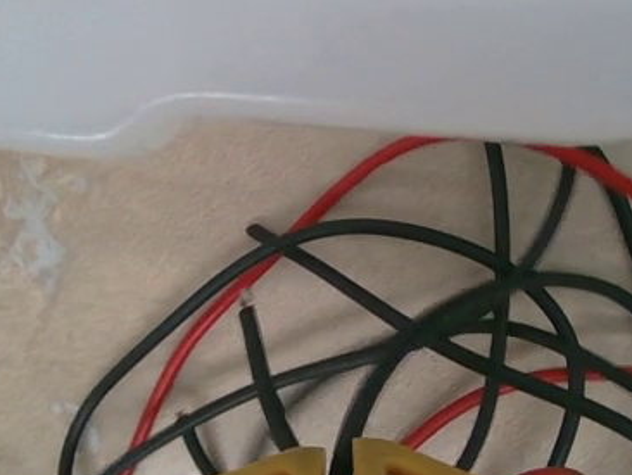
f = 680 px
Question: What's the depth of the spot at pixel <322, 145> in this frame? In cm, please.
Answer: 14.9 cm

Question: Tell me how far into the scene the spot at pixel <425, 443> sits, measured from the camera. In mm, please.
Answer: 151 mm

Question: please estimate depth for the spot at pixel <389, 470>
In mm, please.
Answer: 83 mm

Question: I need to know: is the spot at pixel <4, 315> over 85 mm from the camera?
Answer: Yes

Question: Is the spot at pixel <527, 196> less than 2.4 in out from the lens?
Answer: No

